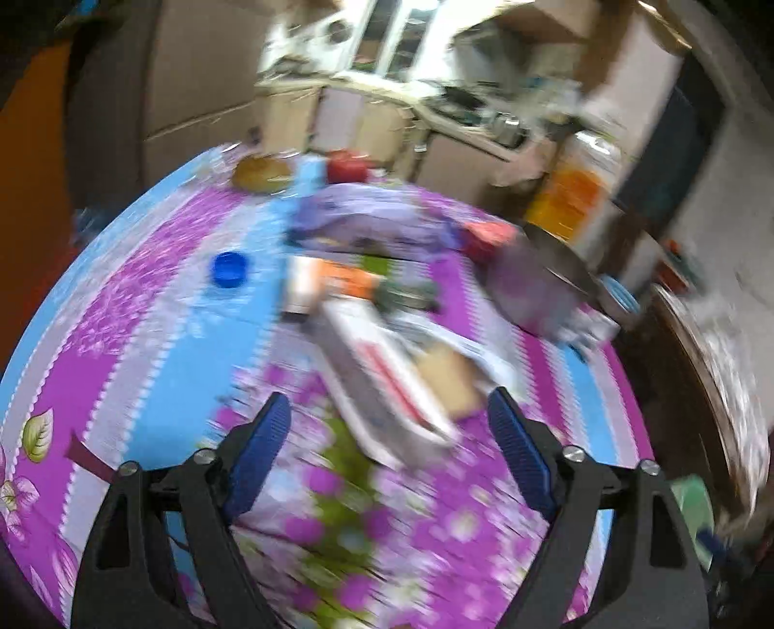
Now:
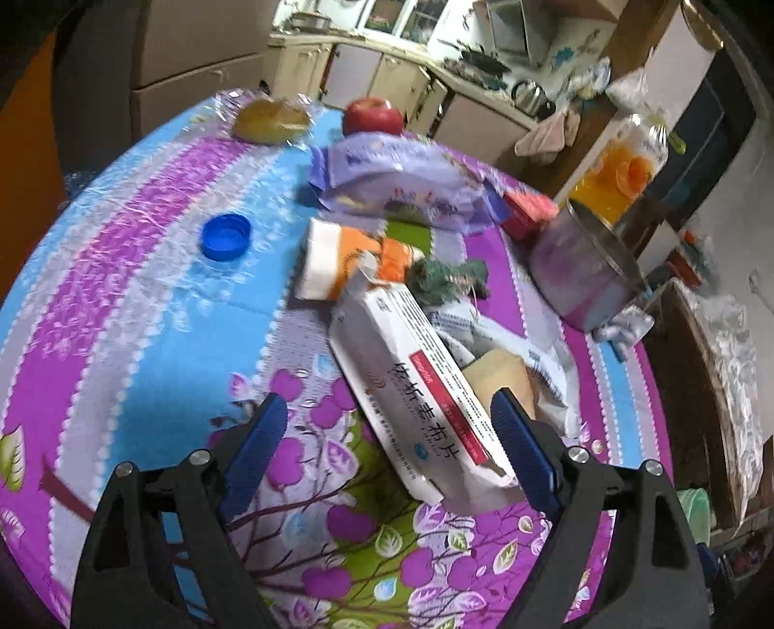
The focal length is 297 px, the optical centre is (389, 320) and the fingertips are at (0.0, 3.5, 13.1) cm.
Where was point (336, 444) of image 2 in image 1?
[314, 419]
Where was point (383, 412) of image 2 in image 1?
[352, 396]
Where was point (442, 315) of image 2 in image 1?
[396, 321]
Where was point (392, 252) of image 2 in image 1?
[357, 277]
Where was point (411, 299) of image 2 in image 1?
[374, 313]
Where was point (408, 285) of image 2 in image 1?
[372, 303]
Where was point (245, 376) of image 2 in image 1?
[245, 368]
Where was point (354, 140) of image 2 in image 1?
[329, 189]
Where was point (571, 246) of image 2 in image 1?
[523, 264]
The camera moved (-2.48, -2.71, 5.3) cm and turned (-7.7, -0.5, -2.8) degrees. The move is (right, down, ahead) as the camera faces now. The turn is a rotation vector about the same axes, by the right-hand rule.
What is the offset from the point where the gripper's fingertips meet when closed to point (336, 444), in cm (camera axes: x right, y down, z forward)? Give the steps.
Same point in image 1: (314, 419)
Lens distortion: small
Corrected for the turn = (314, 419) rotated by (7.7, 0.5, 2.8) degrees = (316, 373)
Parallax in y = 373 - 444 = -71 px
Pixels from centre = 373 - 320 = 53 px
Depth = (focal length × move down - pixels from centre × move ahead) / parallax = (297 × (-2.71) - 53 × 5.3) / (-71) = (-804.87 - 280.9) / (-71) = -1085.77 / (-71) = 15.3 cm
Right of the camera ≈ -3.0 cm
Down from the camera ≈ 6.9 cm
From the fingertips = (right, down, depth) - fingertips = (-3.0, 6.9, 15.3) - (0.0, 3.5, 13.1) = (-3.0, 3.4, 2.2) cm
Between the fingers? no
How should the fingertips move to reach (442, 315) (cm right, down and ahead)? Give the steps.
Same point in image 1: (396, 321)
Lens distortion: small
Corrected for the turn = (396, 321) rotated by (7.7, 0.5, 2.8) degrees = (400, 281)
Parallax in x = 400 - 442 = -42 px
Pixels from centre = 400 - 389 = 11 px
Depth = (focal length × move right - pixels from centre × move ahead) / parallax = (297 × (-2.48) - 11 × 5.3) / (-42) = (-736.56 - 58.3) / (-42) = -794.86 / (-42) = 18.9 cm
Right of the camera = (x - centre x) × depth / focal length = (442 - 389) × 18.9 / 297 = 3.4 cm
Down from the camera = (y - centre y) × depth / focal length = (315 - 320) × 18.9 / 297 = -0.3 cm
From the fingertips = (right, down, depth) - fingertips = (3.4, -0.3, 18.9) - (0.0, 3.5, 13.1) = (3.4, -3.8, 5.8) cm
Between the fingers? no
